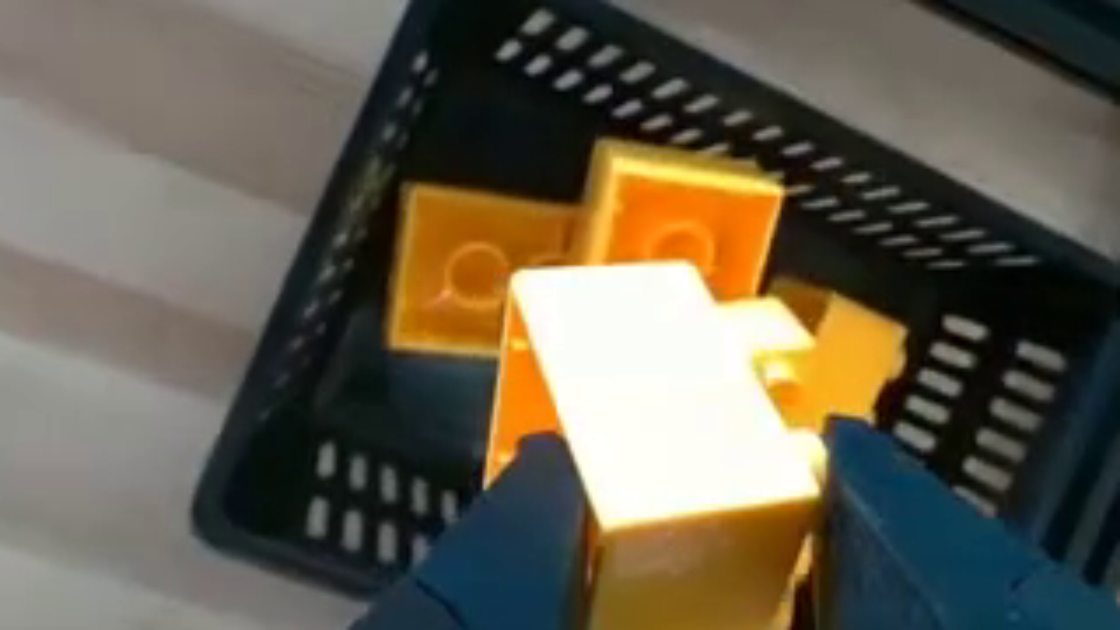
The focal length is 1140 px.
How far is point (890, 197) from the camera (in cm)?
22.6
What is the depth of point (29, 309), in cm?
23.3
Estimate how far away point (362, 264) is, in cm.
24.2
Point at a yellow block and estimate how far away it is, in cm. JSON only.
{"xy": [474, 232], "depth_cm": 22.6}
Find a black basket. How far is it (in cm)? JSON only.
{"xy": [523, 71], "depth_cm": 23.9}
